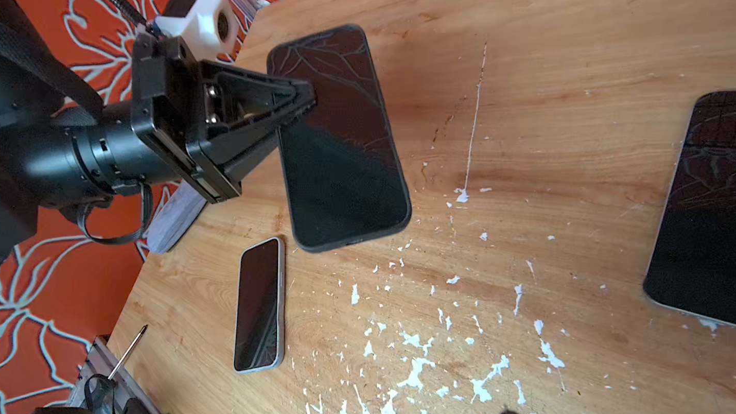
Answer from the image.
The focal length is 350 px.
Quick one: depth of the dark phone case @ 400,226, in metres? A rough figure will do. Measured from the camera, the dark phone case @ 400,226 is 0.20 metres away.
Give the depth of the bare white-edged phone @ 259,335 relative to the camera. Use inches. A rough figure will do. Measured from the camera, the bare white-edged phone @ 259,335 is 16 inches away.
